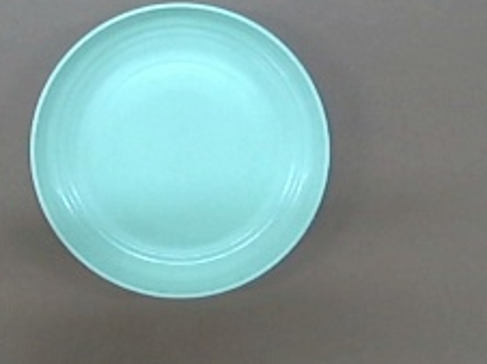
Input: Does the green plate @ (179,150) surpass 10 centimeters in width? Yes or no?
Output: Yes.
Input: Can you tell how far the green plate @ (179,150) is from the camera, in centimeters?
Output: Somewhere near 57 centimeters.
